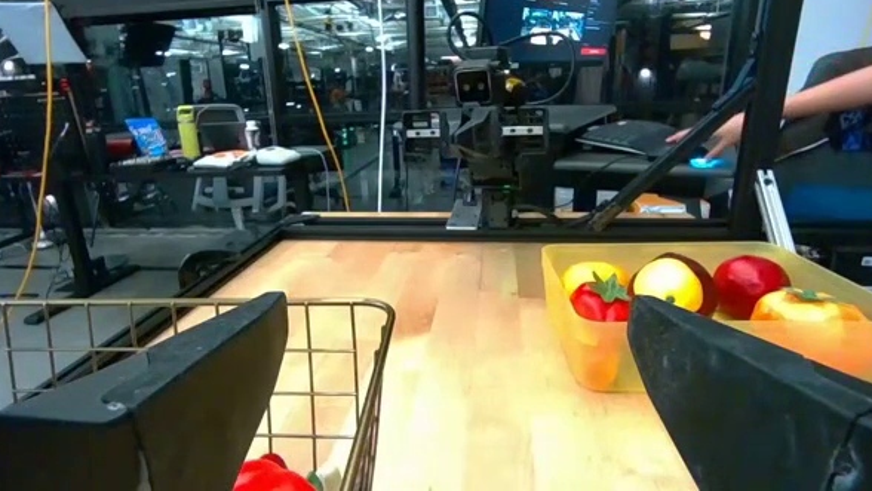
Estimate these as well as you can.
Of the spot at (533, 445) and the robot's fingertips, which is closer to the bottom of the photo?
The spot at (533, 445) is nearer the bottom of the photo than the robot's fingertips.
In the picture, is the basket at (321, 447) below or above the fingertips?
The basket at (321, 447) appears below the fingertips in the picture.
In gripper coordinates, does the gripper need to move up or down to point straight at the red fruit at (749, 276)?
Move down.
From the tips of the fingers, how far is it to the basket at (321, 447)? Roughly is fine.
0.29 m from the fingertips.
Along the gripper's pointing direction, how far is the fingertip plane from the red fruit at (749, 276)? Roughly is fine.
Around 0.27 m to go.
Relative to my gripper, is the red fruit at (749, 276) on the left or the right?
Right, no doubt.
